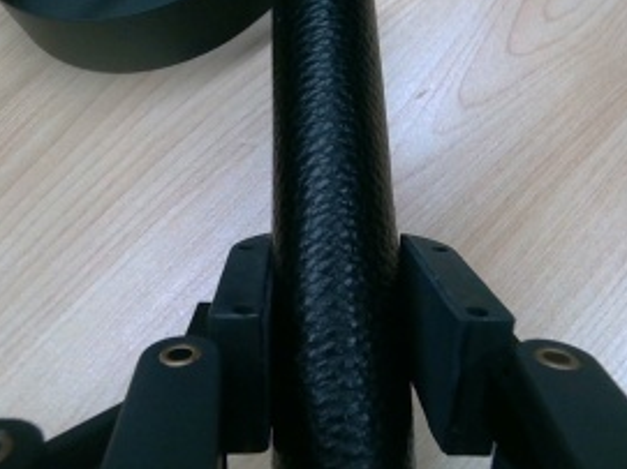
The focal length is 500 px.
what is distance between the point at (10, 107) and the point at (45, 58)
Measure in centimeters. 2.8 cm.
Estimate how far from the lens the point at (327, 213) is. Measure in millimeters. 93 mm.
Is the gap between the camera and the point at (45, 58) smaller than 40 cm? Yep.
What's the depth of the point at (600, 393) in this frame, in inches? 2.6 in.
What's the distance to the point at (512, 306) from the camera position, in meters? 0.165 m.
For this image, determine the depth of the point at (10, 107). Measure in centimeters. 22.1 cm.
